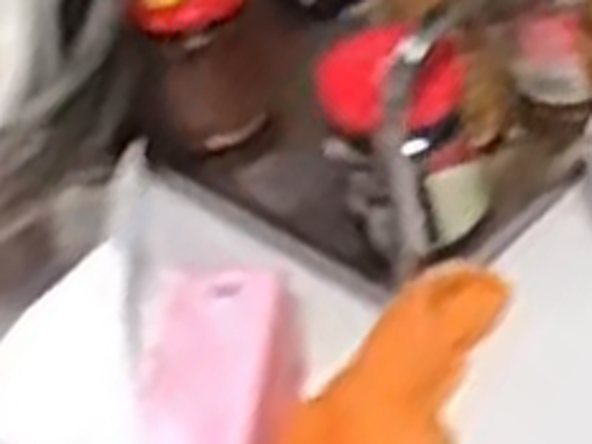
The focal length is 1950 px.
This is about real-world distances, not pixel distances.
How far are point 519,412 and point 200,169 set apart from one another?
0.682 feet

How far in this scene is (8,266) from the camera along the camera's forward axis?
928 mm

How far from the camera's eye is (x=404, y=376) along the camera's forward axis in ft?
2.706

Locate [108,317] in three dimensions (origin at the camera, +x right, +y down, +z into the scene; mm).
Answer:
(-72, 37, 764)

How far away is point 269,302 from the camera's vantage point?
85.0 centimetres

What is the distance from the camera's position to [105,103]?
0.953 meters

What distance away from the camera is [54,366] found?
2.471 ft

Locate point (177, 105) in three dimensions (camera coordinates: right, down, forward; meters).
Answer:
(-0.060, -0.059, 1.001)

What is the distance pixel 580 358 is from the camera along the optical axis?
994 millimetres

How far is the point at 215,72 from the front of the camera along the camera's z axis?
102.5 centimetres

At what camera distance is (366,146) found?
0.884 meters

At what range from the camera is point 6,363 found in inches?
29.60

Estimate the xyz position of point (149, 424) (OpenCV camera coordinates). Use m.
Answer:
(-0.057, 0.080, 0.777)

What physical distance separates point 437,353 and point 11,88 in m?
0.220
